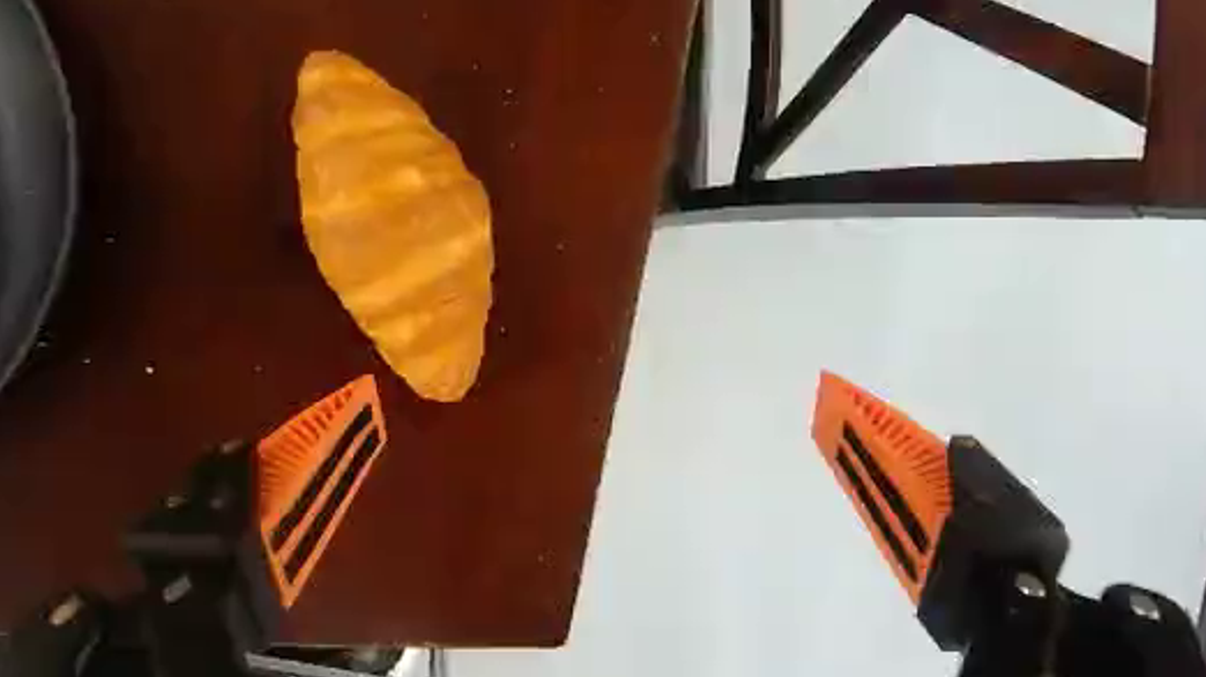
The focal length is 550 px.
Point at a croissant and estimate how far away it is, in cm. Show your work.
Position in the image: (398, 220)
Endpoints: (298, 74), (481, 349)
Apparent span = sqrt((481 - 298)^2 + (349 - 74)^2) = 330 px
Physical span: about 12.5 cm
Depth = focal length * physical span / apparent span = 550 * 12.5 / 330 = 20.8 cm
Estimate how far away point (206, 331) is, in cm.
22.0
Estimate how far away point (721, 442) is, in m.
1.109
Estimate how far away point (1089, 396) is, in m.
1.406
